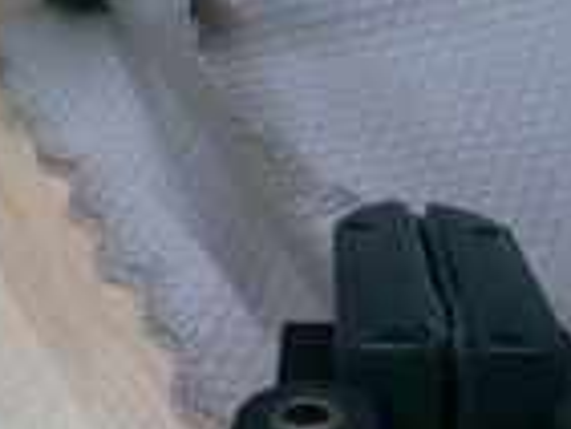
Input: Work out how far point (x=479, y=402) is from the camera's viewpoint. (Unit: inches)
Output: Roughly 2.8 in from the viewpoint.
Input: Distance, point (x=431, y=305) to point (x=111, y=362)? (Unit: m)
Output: Just about 0.066 m.
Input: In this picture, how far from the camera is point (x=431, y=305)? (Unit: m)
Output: 0.081 m, roughly.
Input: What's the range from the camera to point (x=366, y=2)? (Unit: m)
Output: Roughly 0.153 m from the viewpoint.
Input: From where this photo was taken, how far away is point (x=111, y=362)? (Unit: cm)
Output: It's roughly 13.3 cm from the lens.
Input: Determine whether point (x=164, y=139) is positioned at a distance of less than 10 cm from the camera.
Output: No.
